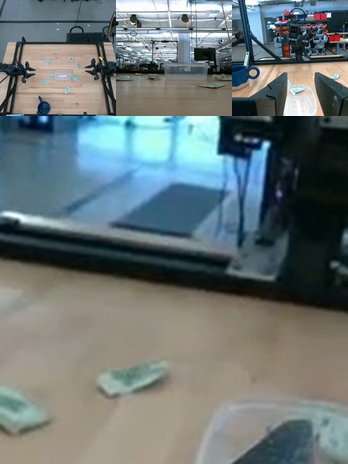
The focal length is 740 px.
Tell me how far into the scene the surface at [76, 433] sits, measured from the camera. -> 48.6 cm
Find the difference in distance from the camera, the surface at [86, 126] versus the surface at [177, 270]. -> 470.5 cm
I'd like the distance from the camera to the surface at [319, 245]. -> 75.4 cm
